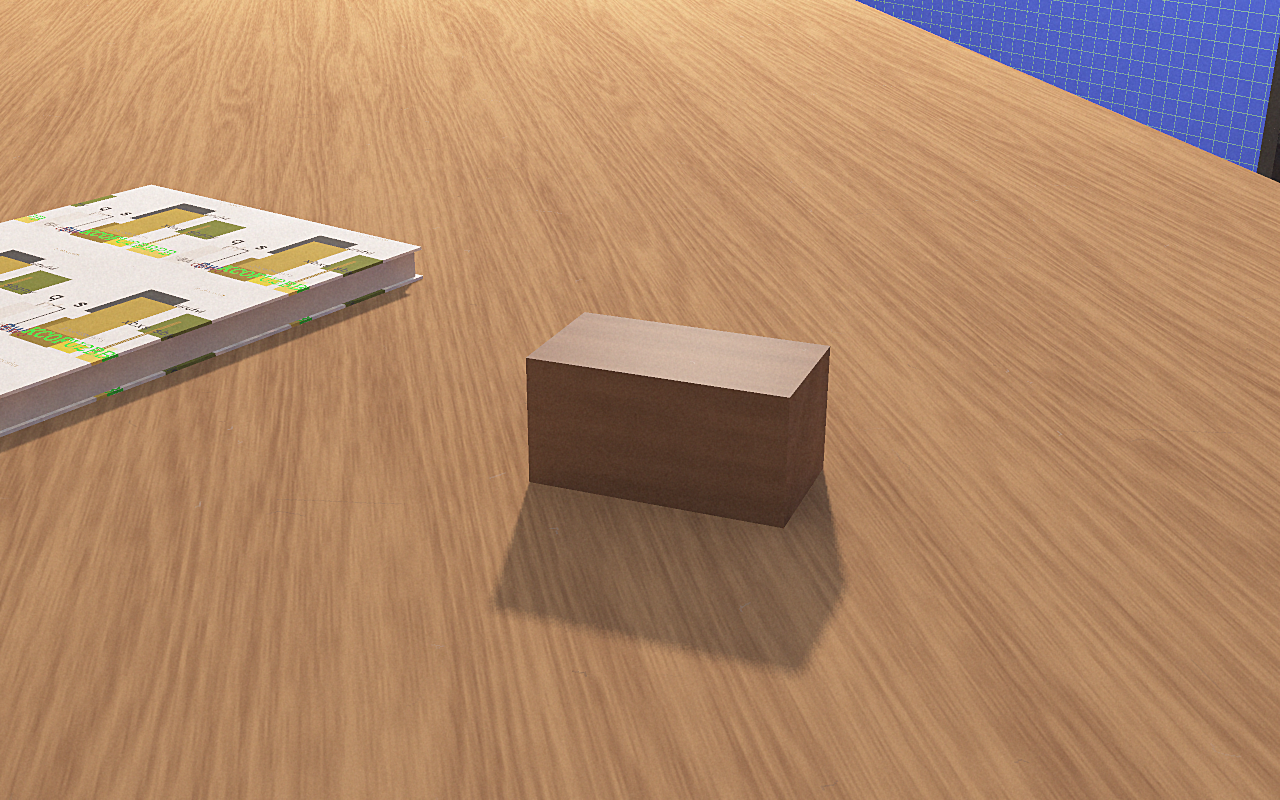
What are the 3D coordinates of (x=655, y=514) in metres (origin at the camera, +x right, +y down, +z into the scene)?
(0.004, 0.027, 0.349)

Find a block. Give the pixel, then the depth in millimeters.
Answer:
(678, 416), 343 millimeters

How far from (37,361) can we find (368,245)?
0.130m

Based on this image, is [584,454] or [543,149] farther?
[543,149]

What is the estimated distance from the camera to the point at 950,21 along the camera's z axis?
318.2 cm

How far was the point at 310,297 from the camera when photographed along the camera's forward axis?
1.544 ft

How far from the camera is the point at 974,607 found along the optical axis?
1.020 ft

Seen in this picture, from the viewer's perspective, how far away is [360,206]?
1.950 ft

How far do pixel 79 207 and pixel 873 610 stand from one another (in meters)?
0.369

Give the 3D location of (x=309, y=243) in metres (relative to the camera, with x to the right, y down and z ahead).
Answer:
(-0.113, -0.053, 0.509)

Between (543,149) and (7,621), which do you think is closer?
(7,621)

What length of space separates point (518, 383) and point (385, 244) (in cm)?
11.1

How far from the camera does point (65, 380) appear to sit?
40.2cm

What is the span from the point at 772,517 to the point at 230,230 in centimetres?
26.5

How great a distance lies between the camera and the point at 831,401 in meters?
0.412

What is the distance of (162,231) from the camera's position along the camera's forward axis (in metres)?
0.522

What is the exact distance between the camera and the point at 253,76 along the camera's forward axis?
0.844 metres
